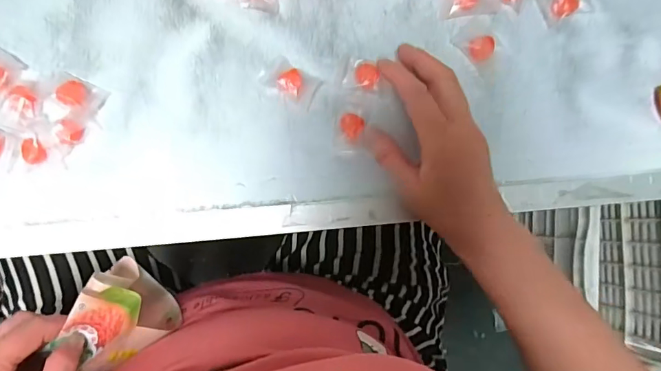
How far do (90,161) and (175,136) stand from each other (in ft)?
0.245

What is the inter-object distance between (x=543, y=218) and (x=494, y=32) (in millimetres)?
650

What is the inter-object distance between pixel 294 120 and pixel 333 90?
1.75 inches

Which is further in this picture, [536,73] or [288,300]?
[536,73]

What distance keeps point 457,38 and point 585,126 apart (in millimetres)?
142

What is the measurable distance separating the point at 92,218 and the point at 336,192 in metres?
0.207

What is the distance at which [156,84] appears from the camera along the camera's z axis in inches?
14.63

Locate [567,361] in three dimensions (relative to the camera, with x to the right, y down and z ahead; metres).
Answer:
(0.160, 0.120, 0.327)

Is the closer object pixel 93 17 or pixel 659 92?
pixel 93 17

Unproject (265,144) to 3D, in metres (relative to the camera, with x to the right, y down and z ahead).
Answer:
(-0.058, -0.035, 0.384)

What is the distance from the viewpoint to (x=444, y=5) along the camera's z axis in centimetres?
41.6

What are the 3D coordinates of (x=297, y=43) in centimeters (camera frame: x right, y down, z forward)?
(-3.0, -12.5, 39.2)

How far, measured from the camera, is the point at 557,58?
1.414ft

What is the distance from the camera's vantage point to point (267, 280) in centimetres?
41.7

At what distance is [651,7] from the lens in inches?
17.71

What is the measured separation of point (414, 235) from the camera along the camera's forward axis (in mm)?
497

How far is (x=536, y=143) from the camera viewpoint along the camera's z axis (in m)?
0.427

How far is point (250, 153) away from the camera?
0.381 m

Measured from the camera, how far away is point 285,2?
39.3 cm

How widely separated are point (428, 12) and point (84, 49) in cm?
30.7
